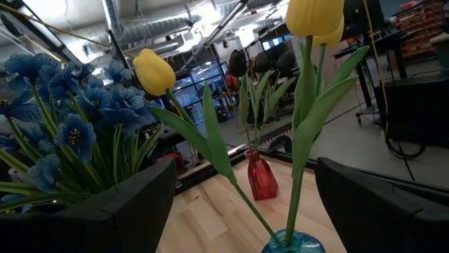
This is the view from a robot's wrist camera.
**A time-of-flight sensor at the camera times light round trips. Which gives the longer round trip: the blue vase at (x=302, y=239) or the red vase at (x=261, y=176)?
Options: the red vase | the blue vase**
the red vase

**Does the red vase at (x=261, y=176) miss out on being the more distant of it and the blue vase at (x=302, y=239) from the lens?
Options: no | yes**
no

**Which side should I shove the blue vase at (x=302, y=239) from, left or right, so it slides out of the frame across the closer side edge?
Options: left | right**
left

